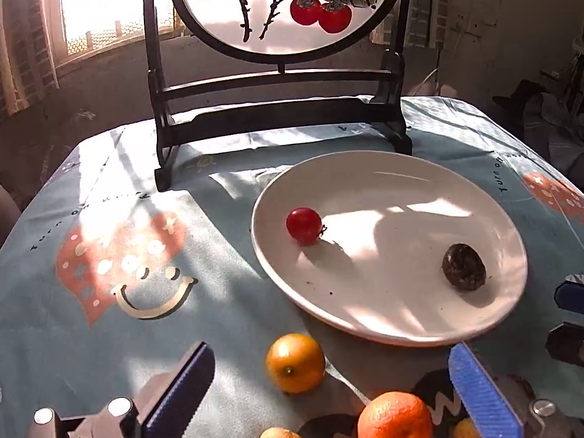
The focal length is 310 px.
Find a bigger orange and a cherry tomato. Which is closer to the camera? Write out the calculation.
Bigger orange: at (394, 427), depth ≈ 14.8 cm
Cherry tomato: at (304, 224), depth ≈ 26.4 cm
Comparison: 14.8 < 26.4
Closer: bigger orange
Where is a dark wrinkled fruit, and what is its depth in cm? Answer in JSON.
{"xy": [464, 265], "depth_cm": 24.1}
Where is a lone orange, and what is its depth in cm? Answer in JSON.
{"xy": [295, 363], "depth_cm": 17.0}
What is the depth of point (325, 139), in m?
0.435
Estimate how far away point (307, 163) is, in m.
0.328
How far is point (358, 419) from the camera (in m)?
0.179
